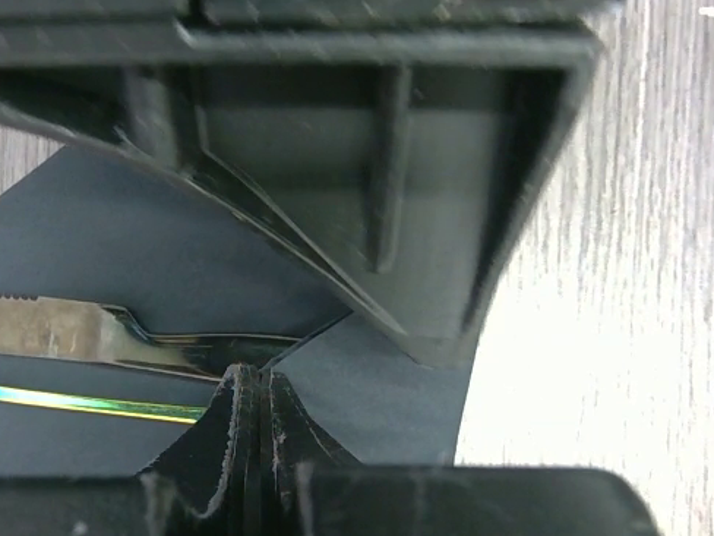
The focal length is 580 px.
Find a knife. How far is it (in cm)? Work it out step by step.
Position in the image: (47, 328)
Opposite edges: (46, 358), (53, 299)
Size in the image = √((53 − 46)² + (358 − 299)²) = 59 px
Real size ≈ 1.9 cm
Depth = focal length × real size ÷ size in the image = 580 × 1.9 ÷ 59 = 18.7 cm
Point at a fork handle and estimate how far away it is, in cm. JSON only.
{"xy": [129, 409], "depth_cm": 18.2}
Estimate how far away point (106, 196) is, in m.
0.18
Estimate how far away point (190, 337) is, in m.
0.18
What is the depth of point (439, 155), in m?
0.10
